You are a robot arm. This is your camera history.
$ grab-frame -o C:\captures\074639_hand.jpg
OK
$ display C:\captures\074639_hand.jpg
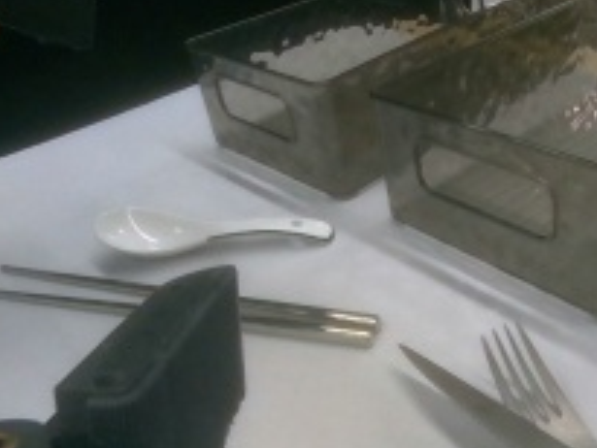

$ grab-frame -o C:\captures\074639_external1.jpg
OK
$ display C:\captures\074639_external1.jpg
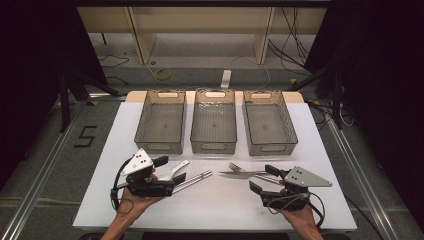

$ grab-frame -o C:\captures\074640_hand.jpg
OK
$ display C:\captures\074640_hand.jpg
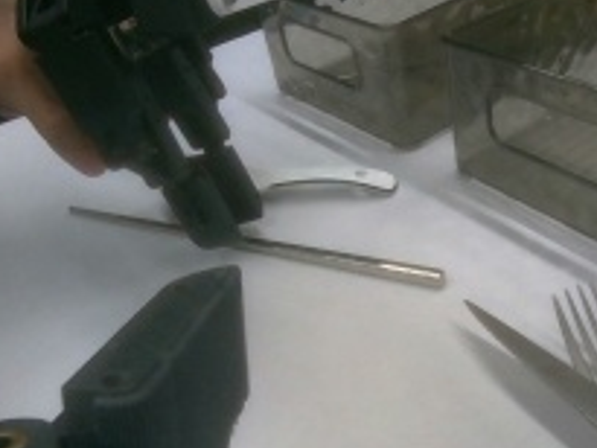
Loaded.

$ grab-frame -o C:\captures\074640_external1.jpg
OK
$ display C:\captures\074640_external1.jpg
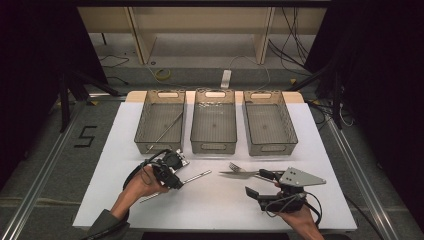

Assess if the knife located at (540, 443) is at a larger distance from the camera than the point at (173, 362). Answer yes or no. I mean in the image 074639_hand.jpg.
Yes
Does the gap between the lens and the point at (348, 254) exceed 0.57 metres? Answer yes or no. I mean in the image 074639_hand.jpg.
No
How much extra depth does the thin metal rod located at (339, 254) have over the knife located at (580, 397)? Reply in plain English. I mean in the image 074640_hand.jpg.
by 0.108 metres
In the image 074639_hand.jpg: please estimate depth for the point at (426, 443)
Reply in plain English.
Around 0.229 metres.
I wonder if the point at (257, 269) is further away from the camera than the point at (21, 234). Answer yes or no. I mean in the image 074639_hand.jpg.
No
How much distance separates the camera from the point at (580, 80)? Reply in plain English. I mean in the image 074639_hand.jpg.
About 0.432 metres.
